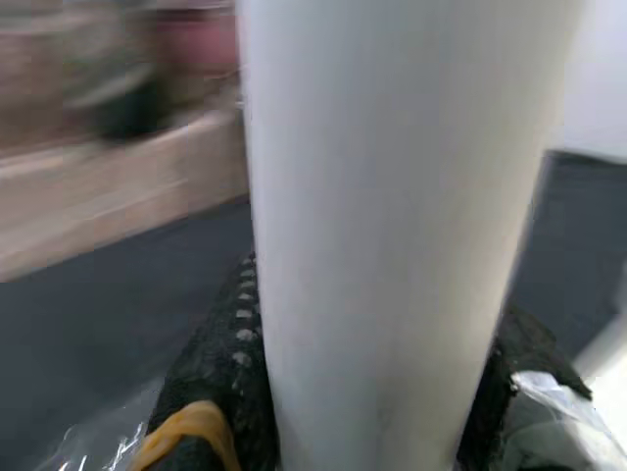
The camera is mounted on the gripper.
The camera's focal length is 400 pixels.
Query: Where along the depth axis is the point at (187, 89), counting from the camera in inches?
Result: I'd estimate 33 inches.
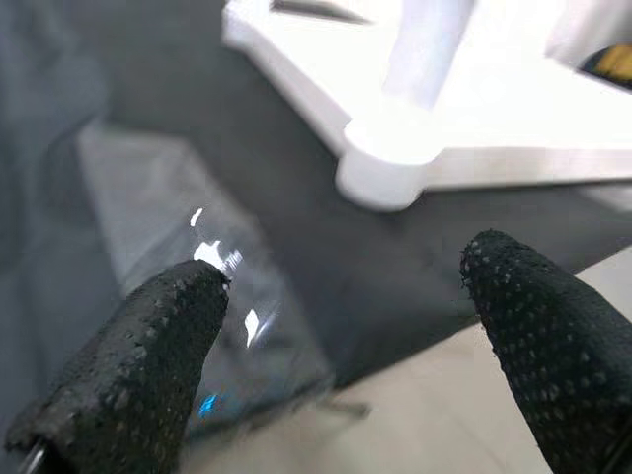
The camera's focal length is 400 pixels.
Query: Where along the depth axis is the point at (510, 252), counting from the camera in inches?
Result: I'd estimate 3 inches.
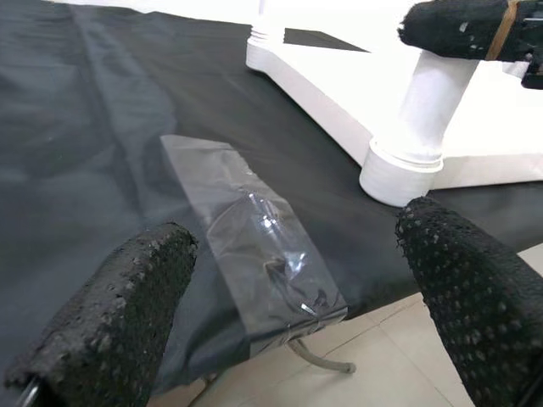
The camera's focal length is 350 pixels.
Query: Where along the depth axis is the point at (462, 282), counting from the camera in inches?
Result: I'd estimate 3 inches.
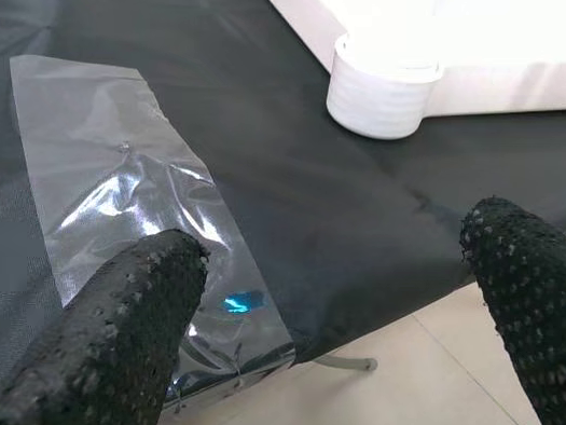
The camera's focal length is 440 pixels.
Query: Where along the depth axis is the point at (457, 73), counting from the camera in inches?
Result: I'd estimate 10 inches.
